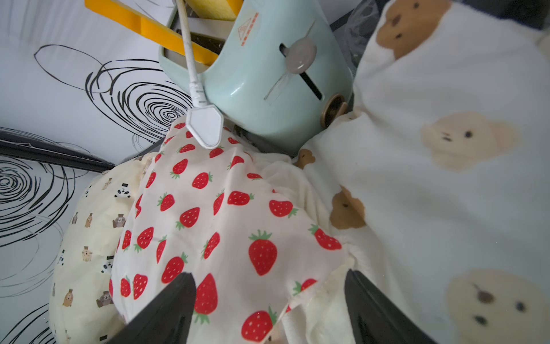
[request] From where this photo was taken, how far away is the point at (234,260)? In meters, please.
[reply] Estimated at 0.111 meters.
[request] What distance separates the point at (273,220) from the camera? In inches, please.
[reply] Its depth is about 4.7 inches.
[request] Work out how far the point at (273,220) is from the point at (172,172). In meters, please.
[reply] Somewhere around 0.128 meters.
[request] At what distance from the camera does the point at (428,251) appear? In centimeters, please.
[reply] Close to 9.4 centimeters.
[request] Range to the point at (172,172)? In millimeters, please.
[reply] It's about 194 millimeters away.
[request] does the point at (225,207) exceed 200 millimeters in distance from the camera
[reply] no
